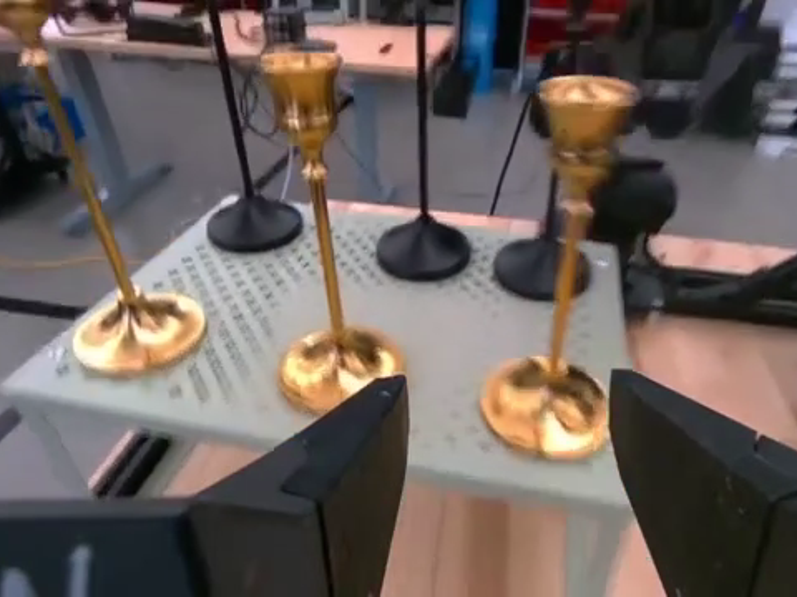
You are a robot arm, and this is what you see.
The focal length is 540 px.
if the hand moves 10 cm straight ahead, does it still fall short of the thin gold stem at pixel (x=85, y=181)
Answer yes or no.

Yes

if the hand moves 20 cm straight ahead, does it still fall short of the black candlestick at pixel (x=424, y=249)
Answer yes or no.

Yes

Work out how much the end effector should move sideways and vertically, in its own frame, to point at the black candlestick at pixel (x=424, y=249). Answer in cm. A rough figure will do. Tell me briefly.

Go 4 cm to the left and 4 cm down.

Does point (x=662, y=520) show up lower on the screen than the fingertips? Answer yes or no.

Yes.

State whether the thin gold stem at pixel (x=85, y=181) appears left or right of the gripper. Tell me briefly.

Left, that's it.

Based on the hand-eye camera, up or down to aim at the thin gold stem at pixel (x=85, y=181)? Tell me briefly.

Looks like up.

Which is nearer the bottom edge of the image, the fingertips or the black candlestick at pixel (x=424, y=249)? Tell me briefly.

The fingertips are closer to the bottom edge than the black candlestick at pixel (x=424, y=249).

